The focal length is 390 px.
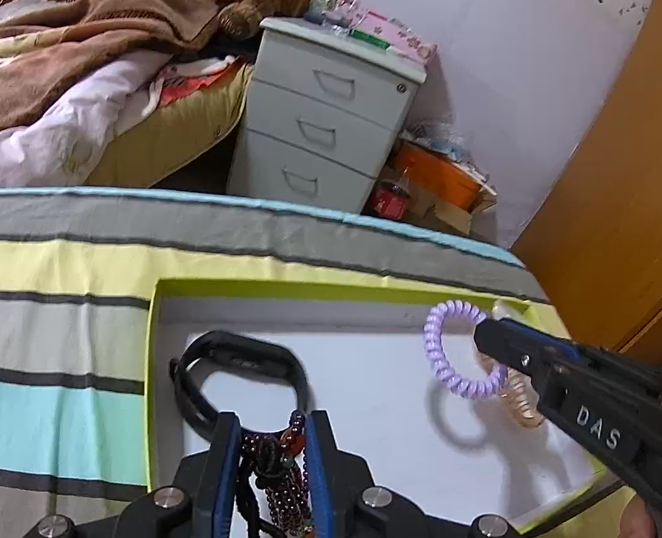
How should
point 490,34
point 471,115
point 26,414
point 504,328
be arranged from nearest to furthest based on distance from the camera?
point 26,414 < point 504,328 < point 490,34 < point 471,115

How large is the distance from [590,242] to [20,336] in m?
1.17

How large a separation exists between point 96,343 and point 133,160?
1.889 ft

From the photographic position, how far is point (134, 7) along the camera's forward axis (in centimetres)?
71.7

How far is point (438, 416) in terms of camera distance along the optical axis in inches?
8.35

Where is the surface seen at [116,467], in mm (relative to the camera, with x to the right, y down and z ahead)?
(-88, 82, 127)

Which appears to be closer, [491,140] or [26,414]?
[26,414]

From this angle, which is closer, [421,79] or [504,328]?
[504,328]

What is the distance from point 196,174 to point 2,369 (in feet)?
3.46

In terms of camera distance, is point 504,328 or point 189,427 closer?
point 189,427

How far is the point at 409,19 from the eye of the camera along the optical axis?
109.1 centimetres

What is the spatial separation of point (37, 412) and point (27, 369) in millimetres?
25

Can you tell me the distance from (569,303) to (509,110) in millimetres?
699

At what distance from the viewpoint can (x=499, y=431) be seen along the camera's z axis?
0.22m

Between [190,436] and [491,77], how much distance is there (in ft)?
4.55

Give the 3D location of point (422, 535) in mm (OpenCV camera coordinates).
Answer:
(20, 49, 59)

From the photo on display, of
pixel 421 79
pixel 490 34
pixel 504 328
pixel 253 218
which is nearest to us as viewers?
pixel 504 328

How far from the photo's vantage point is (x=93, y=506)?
11.0 centimetres

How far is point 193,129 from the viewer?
77.9 cm

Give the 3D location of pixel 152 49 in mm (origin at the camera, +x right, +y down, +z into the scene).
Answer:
(-351, -487, 663)

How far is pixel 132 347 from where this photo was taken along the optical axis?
172 mm

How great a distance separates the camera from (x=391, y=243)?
329 mm

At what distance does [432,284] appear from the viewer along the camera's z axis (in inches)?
12.21
